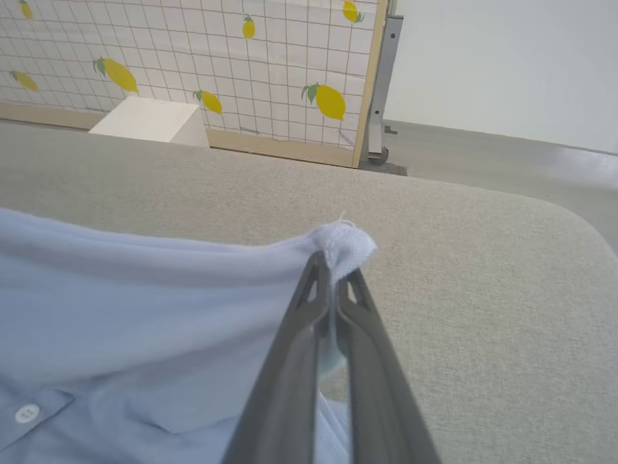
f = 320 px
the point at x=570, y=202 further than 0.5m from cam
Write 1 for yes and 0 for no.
1
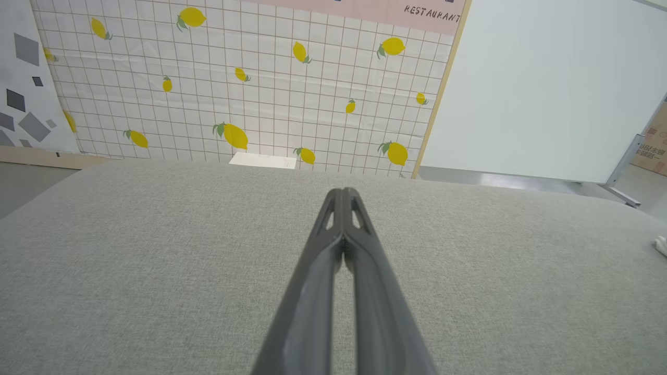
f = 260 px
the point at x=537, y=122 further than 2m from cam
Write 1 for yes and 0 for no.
0
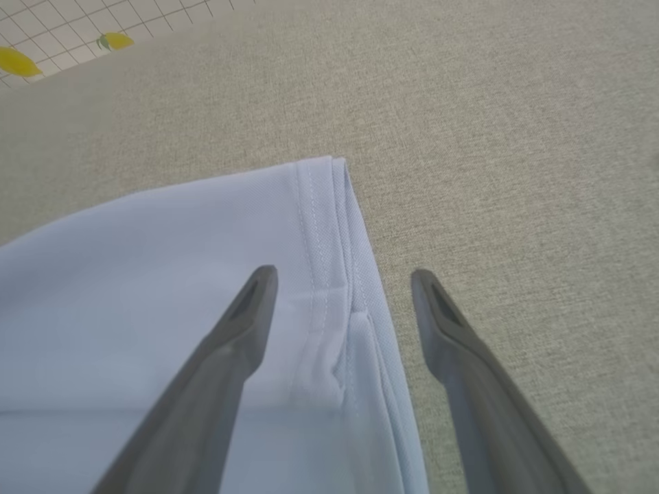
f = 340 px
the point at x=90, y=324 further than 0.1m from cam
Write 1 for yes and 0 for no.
1
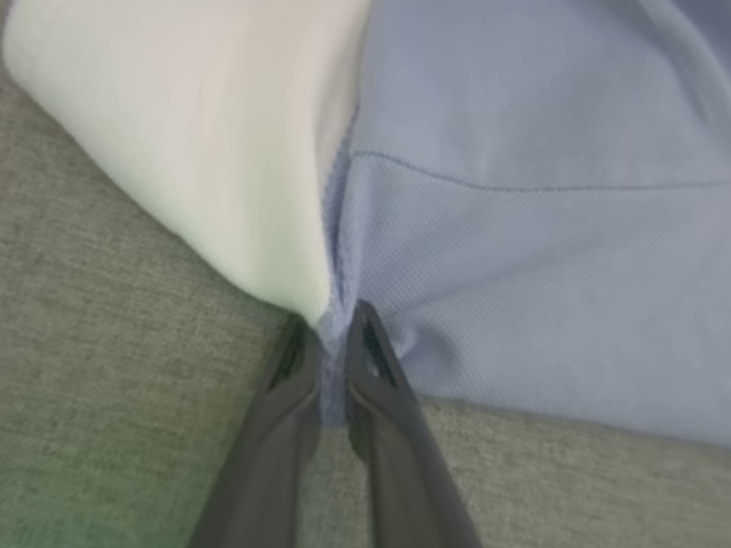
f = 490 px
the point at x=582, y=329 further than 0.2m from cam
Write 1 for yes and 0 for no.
0
